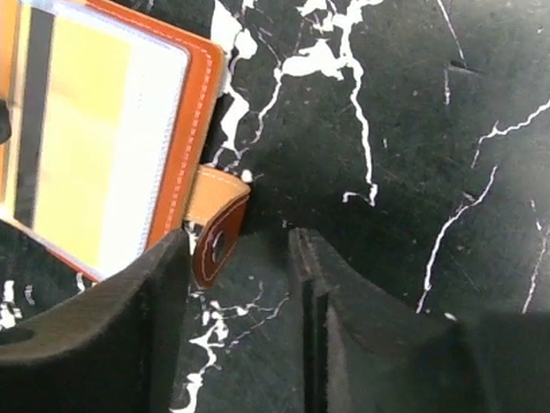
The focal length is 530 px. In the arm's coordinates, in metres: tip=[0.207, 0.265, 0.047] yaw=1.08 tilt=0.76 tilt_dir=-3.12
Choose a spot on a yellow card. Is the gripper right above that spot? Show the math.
Yellow card: pixel (78, 140)
Where the gripper would land: (281, 208)
Error right in the image ≈ -0.073 m
Error up in the image ≈ 0.019 m
Image right, in the arm's axes = (cos(yaw), sin(yaw)) = (cos(1.08), sin(1.08)) = (0.471, 0.882)
Image up, in the arm's axes = (-sin(yaw), cos(yaw)) = (-0.882, 0.471)
Move = error right × image right + error up × image up = -0.073 × (0.471, 0.882) + 0.019 × (-0.882, 0.471) = (-0.051, -0.055) m
Goal = tip + move = (0.207, 0.265) + (-0.051, -0.055) = (0.156, 0.210) m
Length of the move = √((-0.051)² + (-0.055)²) = 0.075 m
Lined up (within 0.02 m)? 0.075 ≥ 0.02, so no
